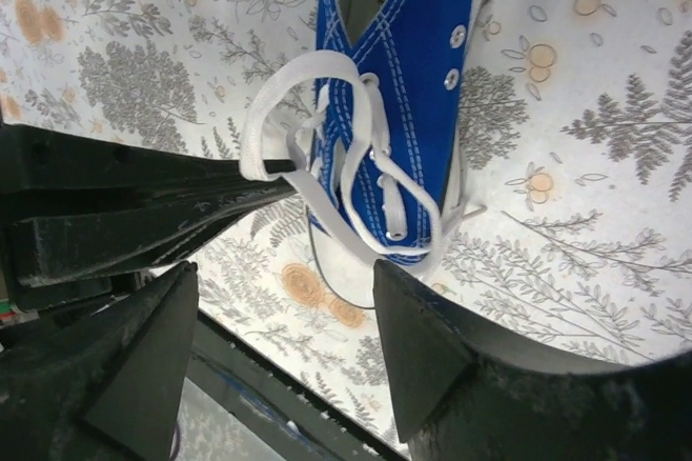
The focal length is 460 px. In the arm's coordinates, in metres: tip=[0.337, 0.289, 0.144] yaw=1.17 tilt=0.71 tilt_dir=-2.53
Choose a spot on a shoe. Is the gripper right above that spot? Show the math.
Shoe: at (377, 182)
Where the gripper would land: (395, 178)
Error right in the image ≈ -0.008 m
Error up in the image ≈ -0.004 m
Image right, in the arm's axes = (cos(yaw), sin(yaw)) = (cos(1.17), sin(1.17)) = (0.390, 0.921)
Image up, in the arm's axes = (-sin(yaw), cos(yaw)) = (-0.921, 0.390)
Move = error right × image right + error up × image up = -0.008 × (0.390, 0.921) + (-0.004) × (-0.921, 0.390) = (0.001, -0.009) m
New position = tip + move = (0.337, 0.289) + (0.001, -0.009) = (0.338, 0.280) m
Length of the move = √(0.001² + (-0.009)²) = 0.009 m
Lined up (within 0.02 m)? 0.009 < 0.02, so yes
